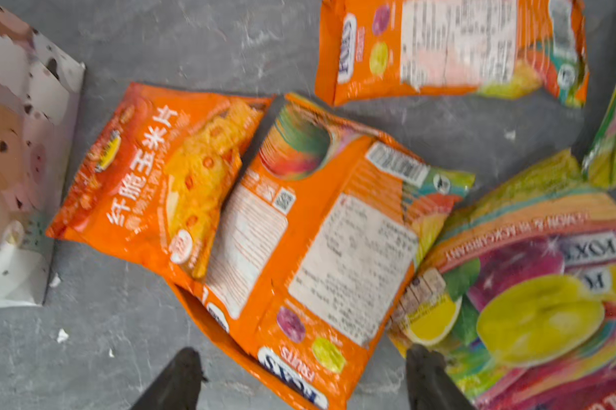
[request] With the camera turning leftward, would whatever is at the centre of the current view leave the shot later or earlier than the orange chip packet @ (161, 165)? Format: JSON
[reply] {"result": "earlier"}
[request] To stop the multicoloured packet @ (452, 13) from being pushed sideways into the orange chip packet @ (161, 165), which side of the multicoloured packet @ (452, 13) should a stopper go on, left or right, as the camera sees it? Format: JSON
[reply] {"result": "left"}
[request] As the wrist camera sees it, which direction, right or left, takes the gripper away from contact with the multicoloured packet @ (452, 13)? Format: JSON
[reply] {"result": "left"}
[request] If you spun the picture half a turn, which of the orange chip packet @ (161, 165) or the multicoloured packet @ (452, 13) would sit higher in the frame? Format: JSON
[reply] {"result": "the orange chip packet"}
